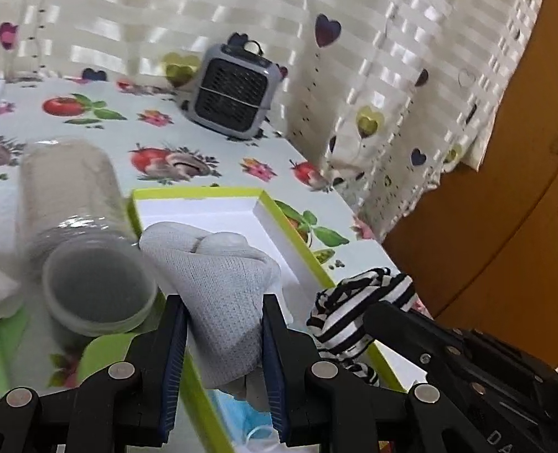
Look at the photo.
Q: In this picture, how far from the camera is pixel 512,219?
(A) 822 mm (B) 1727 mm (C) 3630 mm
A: A
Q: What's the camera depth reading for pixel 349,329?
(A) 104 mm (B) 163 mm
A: B
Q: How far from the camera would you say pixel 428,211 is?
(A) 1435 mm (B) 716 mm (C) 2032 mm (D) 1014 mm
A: D
